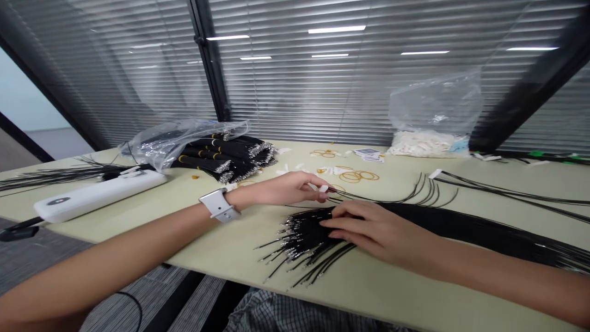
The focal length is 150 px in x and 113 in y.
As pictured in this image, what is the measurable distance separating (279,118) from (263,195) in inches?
23.46

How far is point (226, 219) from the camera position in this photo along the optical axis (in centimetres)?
16.3

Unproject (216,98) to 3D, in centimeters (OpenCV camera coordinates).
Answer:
(-33.3, -37.8, 58.5)

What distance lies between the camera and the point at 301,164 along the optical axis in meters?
0.395

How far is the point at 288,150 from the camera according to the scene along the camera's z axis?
0.509 meters

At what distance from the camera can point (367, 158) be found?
18.70 inches

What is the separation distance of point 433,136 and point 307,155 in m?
0.380

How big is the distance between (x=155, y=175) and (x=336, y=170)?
1.305ft

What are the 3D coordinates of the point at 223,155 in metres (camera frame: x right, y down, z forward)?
(-0.195, -0.037, 0.380)

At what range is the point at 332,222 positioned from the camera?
0.613 ft

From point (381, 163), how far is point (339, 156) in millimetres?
119

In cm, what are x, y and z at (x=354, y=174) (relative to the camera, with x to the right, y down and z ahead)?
(14.4, 2.6, 36.6)

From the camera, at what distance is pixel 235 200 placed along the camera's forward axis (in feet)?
0.538

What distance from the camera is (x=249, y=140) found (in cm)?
40.6

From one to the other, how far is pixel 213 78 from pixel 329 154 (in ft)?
1.967

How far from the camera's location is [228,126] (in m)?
0.424

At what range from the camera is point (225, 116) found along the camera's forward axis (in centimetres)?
64.5
